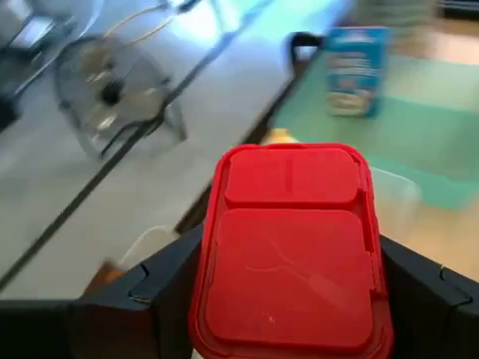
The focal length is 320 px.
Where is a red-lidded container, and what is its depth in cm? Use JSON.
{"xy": [290, 297], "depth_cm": 7.6}
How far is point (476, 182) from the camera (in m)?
0.395
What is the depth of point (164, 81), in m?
1.581
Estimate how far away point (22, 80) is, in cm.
254.7
